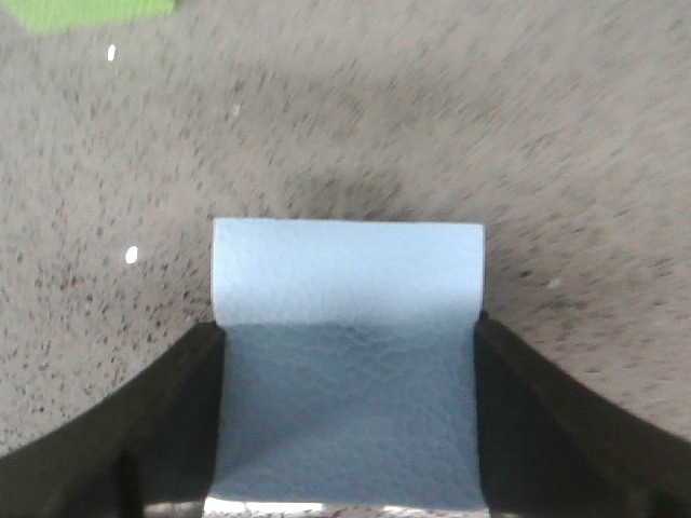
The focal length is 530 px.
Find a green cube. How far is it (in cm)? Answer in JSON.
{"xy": [44, 18], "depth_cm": 21.3}
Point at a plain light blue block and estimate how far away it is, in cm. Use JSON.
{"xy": [349, 318], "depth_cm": 11.2}
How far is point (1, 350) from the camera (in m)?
0.21
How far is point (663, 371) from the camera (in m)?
0.20
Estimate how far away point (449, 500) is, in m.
0.11
